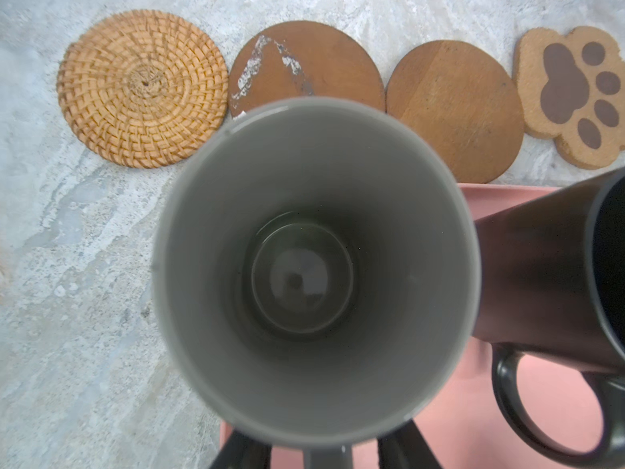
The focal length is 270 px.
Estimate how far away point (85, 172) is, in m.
0.174
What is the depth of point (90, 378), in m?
0.158
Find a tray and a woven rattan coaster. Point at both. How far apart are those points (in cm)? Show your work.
Tray: at (475, 444), depth ≈ 17.4 cm
Woven rattan coaster: at (143, 71), depth ≈ 18.1 cm
Gap across the image ≈ 31.7 cm
Depth gap = 18.1 − 17.4 = 0.7 cm
Total distance = √(gap across the image² + depth gap²) = √(31.7² + 0.7²) = 31.7 cm
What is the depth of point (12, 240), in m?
0.163
